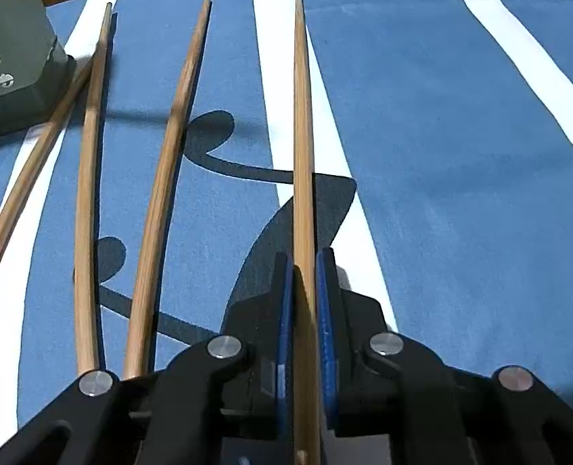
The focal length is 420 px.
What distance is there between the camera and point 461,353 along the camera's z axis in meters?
0.114

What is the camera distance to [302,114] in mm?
169

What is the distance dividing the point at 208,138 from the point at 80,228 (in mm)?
65

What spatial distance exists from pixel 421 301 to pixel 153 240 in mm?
91

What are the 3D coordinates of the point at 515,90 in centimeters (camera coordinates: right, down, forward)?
(10.8, -6.3, 16.8)

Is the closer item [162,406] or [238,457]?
[162,406]

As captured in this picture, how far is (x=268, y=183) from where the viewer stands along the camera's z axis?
15.4 cm

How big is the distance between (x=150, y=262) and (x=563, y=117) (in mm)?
185

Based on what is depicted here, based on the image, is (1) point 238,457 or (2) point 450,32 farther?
(2) point 450,32

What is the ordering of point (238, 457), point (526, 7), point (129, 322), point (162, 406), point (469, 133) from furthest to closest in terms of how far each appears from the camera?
1. point (526, 7)
2. point (469, 133)
3. point (129, 322)
4. point (238, 457)
5. point (162, 406)

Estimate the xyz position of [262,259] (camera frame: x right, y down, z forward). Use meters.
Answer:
(-0.008, 0.009, 0.138)

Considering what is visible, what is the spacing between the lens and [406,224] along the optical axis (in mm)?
139

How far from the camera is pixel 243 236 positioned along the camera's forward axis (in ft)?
0.471

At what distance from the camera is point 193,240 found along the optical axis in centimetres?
14.5

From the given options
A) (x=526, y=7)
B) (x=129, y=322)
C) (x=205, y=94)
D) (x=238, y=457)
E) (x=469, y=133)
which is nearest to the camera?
(x=238, y=457)

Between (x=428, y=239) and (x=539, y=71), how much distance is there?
0.397 ft

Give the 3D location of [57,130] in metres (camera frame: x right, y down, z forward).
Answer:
(-0.116, -0.047, 0.183)

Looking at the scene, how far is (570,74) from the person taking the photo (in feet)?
0.559

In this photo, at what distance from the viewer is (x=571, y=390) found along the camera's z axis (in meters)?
0.100

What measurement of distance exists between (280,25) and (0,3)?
0.150 m

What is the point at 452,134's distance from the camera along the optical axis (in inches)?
6.20

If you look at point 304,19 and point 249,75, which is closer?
point 249,75

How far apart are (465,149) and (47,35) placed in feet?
0.712
